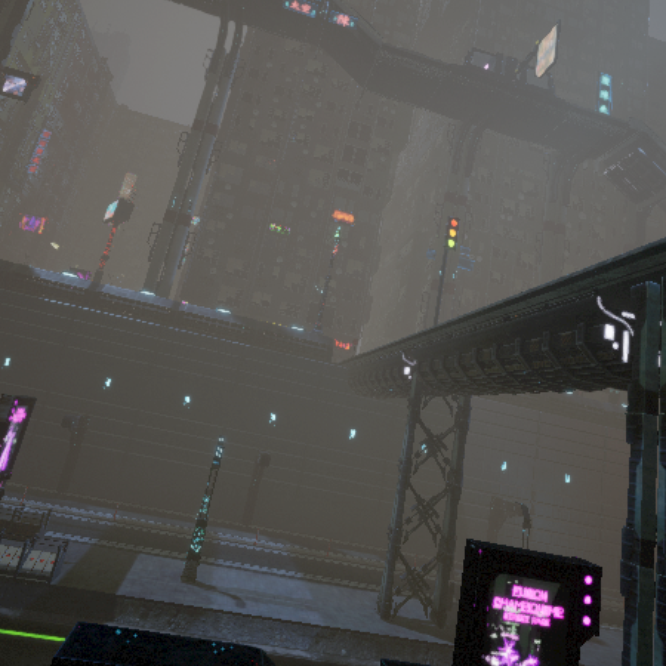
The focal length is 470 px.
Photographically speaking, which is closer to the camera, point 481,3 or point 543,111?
point 543,111

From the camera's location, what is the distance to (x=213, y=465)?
70.9 feet

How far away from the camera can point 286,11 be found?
39.5 meters

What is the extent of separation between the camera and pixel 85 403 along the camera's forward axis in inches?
1254

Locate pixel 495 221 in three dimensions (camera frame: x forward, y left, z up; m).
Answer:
(53.87, -18.43, 12.90)

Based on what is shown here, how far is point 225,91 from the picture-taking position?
1648 inches

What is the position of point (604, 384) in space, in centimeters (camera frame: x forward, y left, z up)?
(1353, -752, -137)

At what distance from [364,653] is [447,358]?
1183 cm

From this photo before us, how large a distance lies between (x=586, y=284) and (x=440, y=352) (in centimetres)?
882

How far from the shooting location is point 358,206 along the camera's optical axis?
1996 inches

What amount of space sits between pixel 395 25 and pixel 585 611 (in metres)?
62.9

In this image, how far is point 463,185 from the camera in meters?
45.7

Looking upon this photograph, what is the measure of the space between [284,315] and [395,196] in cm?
3131

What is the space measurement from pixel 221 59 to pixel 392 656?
46.1 metres

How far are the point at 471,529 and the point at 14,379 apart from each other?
3387 centimetres

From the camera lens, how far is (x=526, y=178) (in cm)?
5565

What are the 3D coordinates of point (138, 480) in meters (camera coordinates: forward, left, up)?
(32.14, 13.10, -9.77)

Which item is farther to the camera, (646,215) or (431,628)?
(646,215)

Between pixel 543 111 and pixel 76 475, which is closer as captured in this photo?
pixel 76 475

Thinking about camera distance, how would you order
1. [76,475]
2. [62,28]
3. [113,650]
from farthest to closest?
1. [62,28]
2. [76,475]
3. [113,650]

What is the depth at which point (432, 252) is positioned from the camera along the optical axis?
45.4m

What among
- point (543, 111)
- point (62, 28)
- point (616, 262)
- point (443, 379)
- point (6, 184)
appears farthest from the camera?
point (62, 28)

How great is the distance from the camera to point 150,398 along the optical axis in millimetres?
32979
